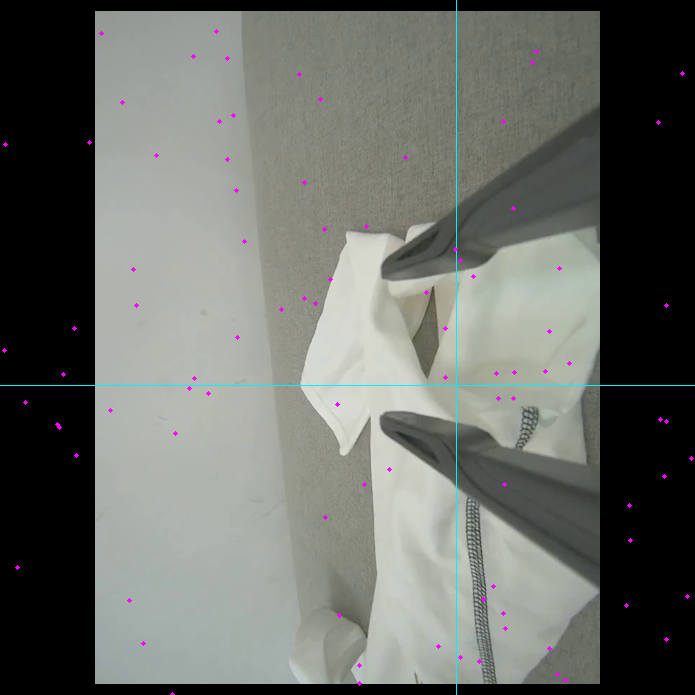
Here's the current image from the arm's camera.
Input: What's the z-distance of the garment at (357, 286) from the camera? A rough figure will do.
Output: ~275 mm
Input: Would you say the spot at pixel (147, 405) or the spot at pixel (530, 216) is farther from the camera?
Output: the spot at pixel (147, 405)
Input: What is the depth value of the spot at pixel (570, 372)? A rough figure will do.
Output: ~164 mm
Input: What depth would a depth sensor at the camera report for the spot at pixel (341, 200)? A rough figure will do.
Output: ~289 mm
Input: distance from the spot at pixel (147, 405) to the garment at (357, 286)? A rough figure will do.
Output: ~402 mm
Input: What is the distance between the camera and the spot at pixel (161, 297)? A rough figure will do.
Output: ~503 mm
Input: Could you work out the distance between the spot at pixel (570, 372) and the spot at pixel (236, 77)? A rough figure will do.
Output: ~652 mm
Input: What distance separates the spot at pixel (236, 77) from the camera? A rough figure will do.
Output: ~543 mm
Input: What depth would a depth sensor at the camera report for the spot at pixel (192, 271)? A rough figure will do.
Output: ~529 mm
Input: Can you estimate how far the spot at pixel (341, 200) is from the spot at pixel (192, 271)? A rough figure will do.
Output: ~334 mm
